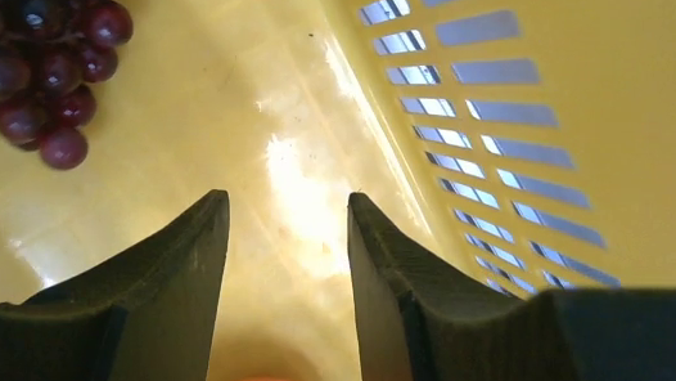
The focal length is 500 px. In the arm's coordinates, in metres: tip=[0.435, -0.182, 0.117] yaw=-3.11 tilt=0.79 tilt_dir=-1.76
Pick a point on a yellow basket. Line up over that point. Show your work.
Yellow basket: at (462, 27)
Going straight down, the gripper lands at: (254, 164)
Gap right in the picture ≈ 0.058 m
Gap up in the picture ≈ 0.054 m
Picture right, in the arm's axes = (cos(yaw), sin(yaw)) = (cos(-3.11), sin(-3.11)) = (-1.000, -0.032)
Picture up, in the arm's axes = (-sin(yaw), cos(yaw)) = (0.032, -1.000)
Move = gap right × picture right + gap up × picture up = 0.058 × (-1.000, -0.032) + 0.054 × (0.032, -1.000) = (-0.056, -0.056) m
Goal = tip + move = (0.435, -0.182) + (-0.056, -0.056) = (0.379, -0.238) m
Distance to move = √((-0.056)² + (-0.056)²) = 0.079 m
Lined up before moving (within 0.02 m)? 0.079 ≥ 0.02, so no
